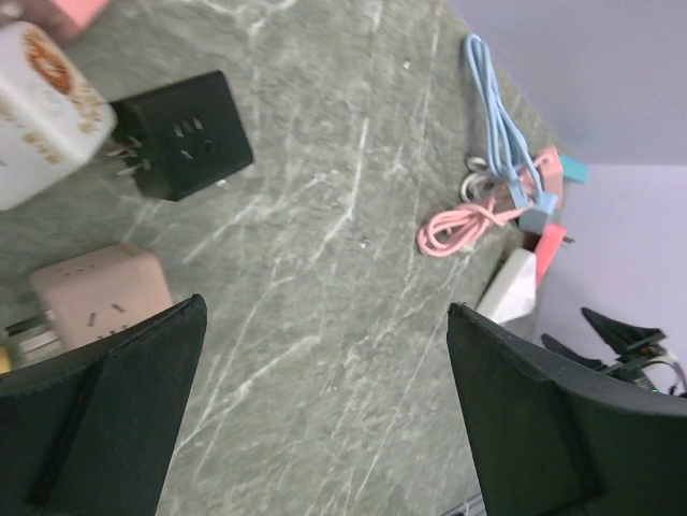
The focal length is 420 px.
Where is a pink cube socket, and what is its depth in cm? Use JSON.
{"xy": [102, 296], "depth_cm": 22.1}
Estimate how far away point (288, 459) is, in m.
0.425
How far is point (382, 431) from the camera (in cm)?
53.9
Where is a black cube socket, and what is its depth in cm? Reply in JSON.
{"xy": [188, 134], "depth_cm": 23.5}
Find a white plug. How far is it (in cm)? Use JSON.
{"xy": [43, 108], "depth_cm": 17.7}
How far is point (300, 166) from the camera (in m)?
0.369
